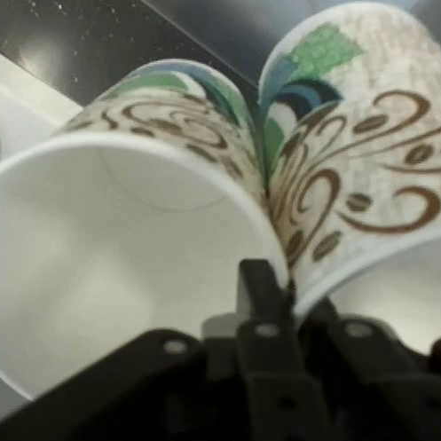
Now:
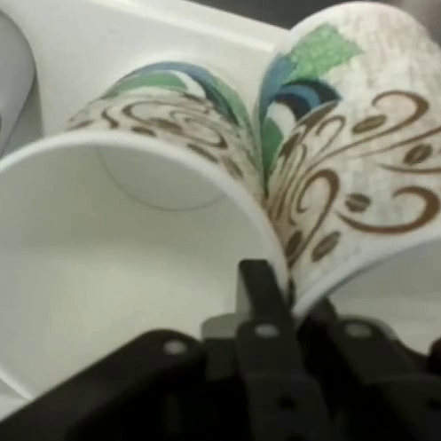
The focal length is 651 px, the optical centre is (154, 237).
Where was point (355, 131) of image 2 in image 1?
moved
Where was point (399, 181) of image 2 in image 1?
moved
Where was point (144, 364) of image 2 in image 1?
on the gripper
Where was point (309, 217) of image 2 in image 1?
moved
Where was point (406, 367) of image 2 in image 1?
on the gripper
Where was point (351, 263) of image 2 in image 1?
moved
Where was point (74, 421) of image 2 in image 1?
on the gripper
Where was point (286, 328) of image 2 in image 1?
on the gripper
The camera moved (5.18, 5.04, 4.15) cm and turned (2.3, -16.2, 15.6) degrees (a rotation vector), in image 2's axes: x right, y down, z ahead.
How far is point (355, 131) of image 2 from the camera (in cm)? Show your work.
In image 1: it moved, so can't triangulate
Estimated depth ≈ 16.3 cm
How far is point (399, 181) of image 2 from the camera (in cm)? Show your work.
In image 1: it moved, so can't triangulate
Estimated depth ≈ 14.3 cm
